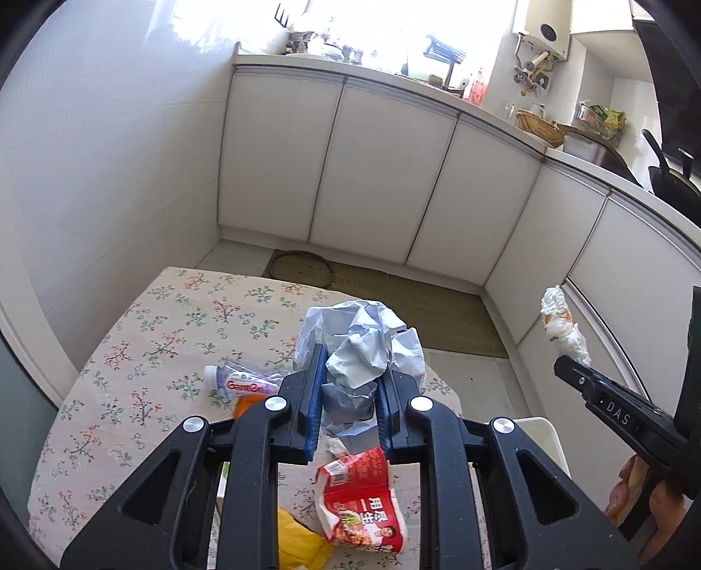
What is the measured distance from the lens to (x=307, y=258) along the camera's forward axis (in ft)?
3.662

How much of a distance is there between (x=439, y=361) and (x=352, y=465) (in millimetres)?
669

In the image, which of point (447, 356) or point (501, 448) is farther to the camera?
point (447, 356)

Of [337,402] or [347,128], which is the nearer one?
[337,402]

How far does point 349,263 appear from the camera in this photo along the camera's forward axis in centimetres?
114.4

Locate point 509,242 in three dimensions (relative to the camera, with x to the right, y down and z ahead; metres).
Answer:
(0.672, -0.187, 0.992)

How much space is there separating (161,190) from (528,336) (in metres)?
1.230

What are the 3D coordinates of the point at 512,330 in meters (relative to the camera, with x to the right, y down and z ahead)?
(0.613, 0.164, 0.880)

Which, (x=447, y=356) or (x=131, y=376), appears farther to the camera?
(x=447, y=356)

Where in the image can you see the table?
[145,351]

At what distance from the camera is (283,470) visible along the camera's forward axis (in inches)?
10.27

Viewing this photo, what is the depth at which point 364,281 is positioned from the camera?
108.5 cm

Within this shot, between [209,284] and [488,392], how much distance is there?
33.67 inches

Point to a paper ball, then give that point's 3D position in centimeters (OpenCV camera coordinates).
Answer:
(362,347), at (0.5, 2.3, 10.2)

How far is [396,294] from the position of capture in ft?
3.483

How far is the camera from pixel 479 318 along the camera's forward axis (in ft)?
3.503

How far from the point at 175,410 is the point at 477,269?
116.2 cm

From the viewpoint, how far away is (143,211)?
1.689 ft

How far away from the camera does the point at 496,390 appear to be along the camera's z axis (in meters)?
0.767
